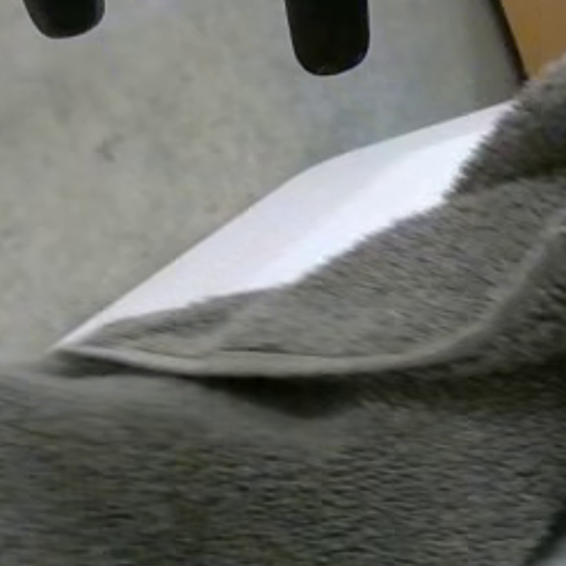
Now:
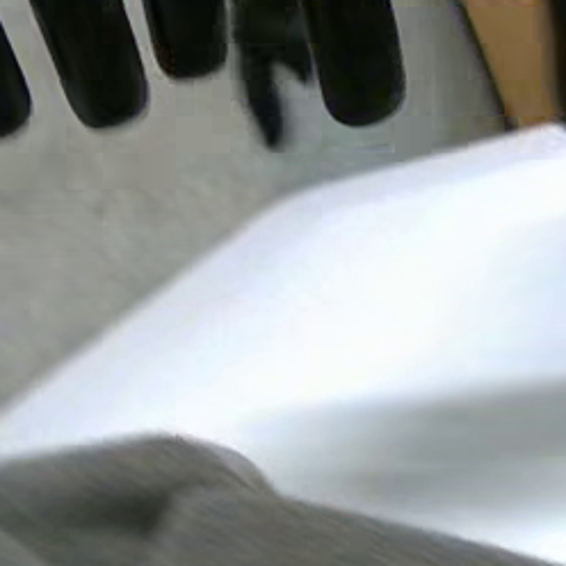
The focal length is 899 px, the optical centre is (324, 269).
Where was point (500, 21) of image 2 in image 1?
out of view
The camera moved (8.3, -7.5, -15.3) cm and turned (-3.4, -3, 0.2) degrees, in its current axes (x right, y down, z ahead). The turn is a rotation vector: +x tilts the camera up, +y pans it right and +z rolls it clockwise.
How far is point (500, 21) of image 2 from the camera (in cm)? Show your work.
Match in image 1: out of view, so can't triangulate
Depth by eye: about 135.6 cm
